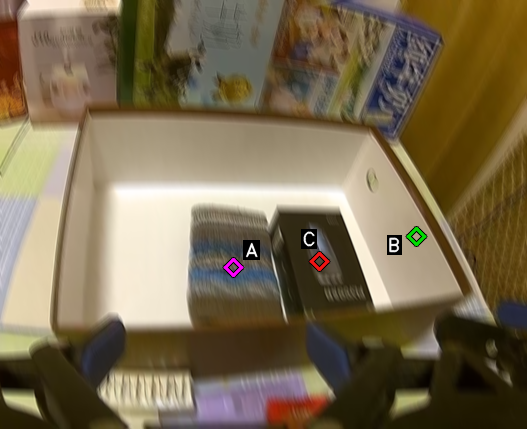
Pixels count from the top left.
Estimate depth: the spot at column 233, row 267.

14.3 inches or so.

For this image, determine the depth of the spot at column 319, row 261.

Somewhere near 14.5 inches.

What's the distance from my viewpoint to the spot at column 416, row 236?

14.7 inches, roughly.

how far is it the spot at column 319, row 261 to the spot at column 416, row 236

My estimate is 4.4 inches.

